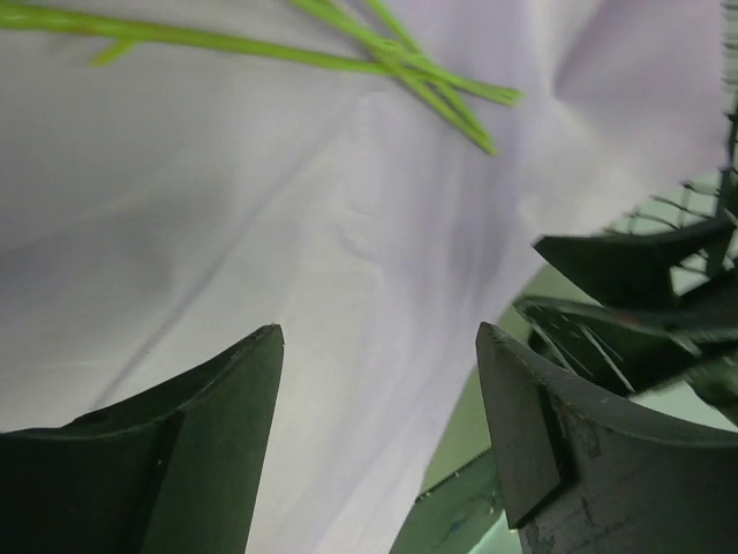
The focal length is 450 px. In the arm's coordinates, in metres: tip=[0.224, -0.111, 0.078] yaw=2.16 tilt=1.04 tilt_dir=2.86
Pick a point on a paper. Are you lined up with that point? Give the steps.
Paper: pixel (198, 196)
Going straight down, the gripper lands at: (254, 297)
Gap right in the picture ~ -0.021 m
Gap up in the picture ~ 0.044 m
Picture right, in the arm's axes = (cos(yaw), sin(yaw)) = (cos(2.16), sin(2.16)) = (-0.556, 0.831)
Picture up, in the arm's axes = (-sin(yaw), cos(yaw)) = (-0.831, -0.556)
Move = gap right * picture right + gap up * picture up = -0.021 * (-0.556, 0.831) + 0.044 * (-0.831, -0.556) = (-0.025, -0.042) m
Target = tip + move = (0.224, -0.111) + (-0.025, -0.042) = (0.199, -0.153) m
Distance to move = sqrt((-0.025)**2 + (-0.042)**2) = 0.049 m
Lined up (within 0.02 m)? 0.049 >= 0.02, so no
